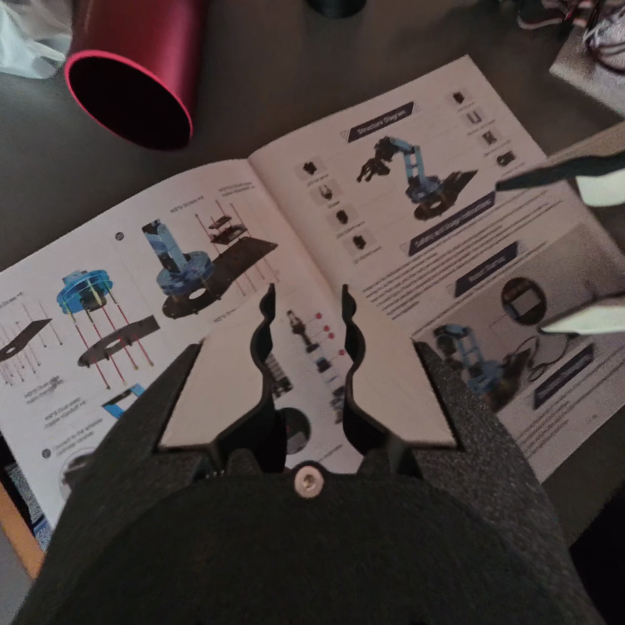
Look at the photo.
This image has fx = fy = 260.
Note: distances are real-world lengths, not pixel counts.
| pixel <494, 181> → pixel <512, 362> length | 0.137 m. |
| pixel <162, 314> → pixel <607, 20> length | 0.427 m. |
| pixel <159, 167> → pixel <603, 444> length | 0.353 m. |
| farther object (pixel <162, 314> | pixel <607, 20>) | Pixel <607, 20>. |
